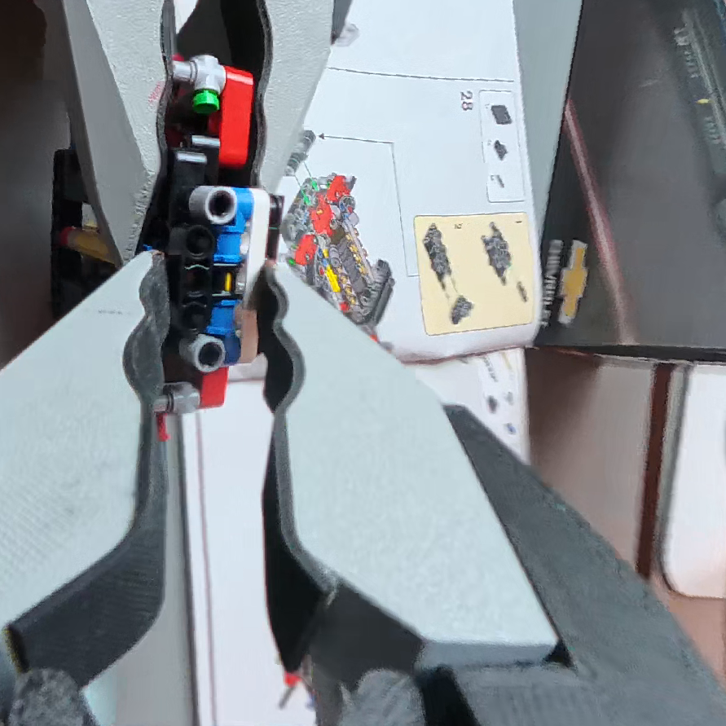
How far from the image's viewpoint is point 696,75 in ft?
1.106

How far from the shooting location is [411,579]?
0.242 feet

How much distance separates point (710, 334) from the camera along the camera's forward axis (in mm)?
311

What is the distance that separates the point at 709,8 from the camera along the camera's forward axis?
33.8 cm

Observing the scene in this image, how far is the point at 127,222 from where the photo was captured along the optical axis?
0.465 feet

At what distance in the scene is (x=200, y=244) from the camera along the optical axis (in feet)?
0.460

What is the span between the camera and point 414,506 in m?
0.083

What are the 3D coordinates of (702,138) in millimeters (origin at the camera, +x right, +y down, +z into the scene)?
(141, -100, 329)

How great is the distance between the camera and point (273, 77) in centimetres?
15.8

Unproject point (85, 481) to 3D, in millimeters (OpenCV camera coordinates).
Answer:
(-35, 15, 76)

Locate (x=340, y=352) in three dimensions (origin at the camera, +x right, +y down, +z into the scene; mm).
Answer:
(-5, -2, 107)

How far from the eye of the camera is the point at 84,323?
4.04 inches
